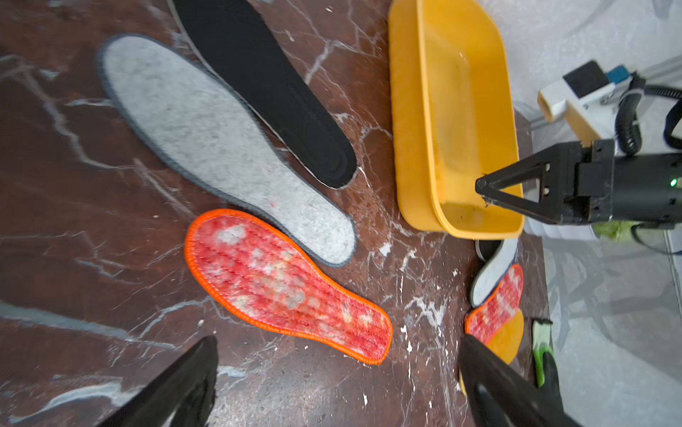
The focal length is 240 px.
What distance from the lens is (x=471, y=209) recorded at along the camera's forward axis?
429 millimetres

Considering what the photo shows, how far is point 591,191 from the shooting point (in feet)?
0.66

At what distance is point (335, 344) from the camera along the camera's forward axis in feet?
0.79

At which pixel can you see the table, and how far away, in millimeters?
[74, 221], 155 millimeters

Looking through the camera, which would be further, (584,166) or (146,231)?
(584,166)

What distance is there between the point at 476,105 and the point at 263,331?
1.640 feet

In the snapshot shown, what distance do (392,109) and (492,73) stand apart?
255 millimetres

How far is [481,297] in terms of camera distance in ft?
1.32

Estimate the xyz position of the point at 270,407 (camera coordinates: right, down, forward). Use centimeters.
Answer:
(-6.0, 16.0, 20.8)

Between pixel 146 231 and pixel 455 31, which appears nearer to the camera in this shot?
pixel 146 231

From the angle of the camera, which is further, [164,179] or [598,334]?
[598,334]

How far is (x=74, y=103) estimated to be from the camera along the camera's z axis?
16.2 cm

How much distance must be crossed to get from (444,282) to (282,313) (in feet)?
0.86

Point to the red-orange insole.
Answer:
(287, 284)

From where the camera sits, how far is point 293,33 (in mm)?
267

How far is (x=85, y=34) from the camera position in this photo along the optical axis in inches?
6.66

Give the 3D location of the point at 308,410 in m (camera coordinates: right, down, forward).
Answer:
(-0.029, 0.175, 0.226)

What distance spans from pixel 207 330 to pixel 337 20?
0.35 meters

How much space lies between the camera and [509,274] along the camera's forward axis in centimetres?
47.4
